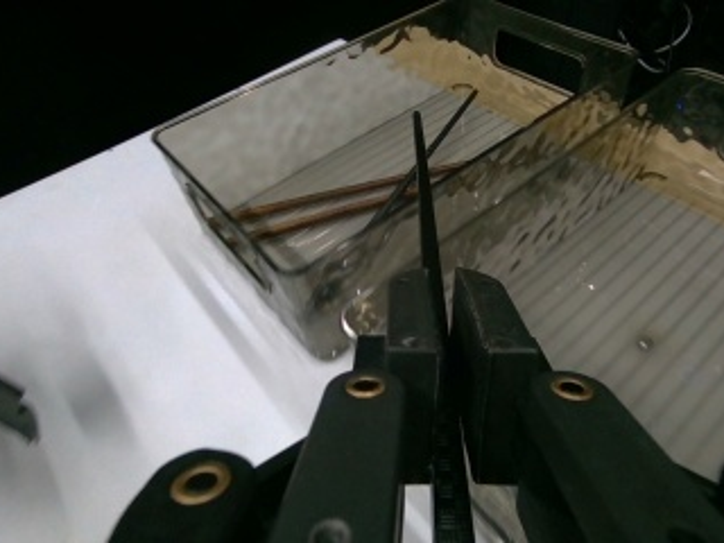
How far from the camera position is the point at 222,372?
27.0 centimetres

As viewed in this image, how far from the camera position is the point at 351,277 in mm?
228

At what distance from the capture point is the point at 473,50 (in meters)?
0.397

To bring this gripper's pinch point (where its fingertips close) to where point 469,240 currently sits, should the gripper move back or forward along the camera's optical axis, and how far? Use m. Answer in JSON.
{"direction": "forward", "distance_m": 0.113}

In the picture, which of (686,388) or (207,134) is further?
(207,134)

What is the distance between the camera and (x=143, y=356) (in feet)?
0.934

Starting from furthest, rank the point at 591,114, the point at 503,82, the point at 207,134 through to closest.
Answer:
the point at 503,82, the point at 207,134, the point at 591,114

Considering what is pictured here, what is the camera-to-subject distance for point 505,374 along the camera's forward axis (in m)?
0.072

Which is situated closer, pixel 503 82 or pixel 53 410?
pixel 53 410

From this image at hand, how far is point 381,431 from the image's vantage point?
2.38 inches

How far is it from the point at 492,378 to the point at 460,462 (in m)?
0.016

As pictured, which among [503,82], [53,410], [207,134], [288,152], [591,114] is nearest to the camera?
[53,410]

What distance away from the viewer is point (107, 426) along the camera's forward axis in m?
0.259

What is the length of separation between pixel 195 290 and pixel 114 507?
12.6 cm

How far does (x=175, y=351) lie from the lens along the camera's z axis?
0.284 metres

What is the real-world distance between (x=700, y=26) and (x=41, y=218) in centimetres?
168.2

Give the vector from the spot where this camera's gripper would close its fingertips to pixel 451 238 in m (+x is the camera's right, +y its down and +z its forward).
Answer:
(0.024, -0.021, 0.101)

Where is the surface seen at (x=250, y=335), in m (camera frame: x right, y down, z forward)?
(-0.063, 0.037, 0.283)

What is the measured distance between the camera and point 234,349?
0.915ft

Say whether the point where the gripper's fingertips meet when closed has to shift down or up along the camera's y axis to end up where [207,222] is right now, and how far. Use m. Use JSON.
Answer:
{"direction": "up", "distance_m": 0.036}

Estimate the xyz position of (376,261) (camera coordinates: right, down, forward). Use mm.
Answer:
(7, -5, 232)

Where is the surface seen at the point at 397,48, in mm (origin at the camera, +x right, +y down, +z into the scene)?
(27, -167, 367)

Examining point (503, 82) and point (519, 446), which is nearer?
point (519, 446)

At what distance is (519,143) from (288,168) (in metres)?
0.177

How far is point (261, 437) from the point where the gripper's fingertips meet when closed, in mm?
164

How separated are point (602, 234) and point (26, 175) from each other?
46.2 cm

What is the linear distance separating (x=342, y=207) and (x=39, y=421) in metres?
0.208
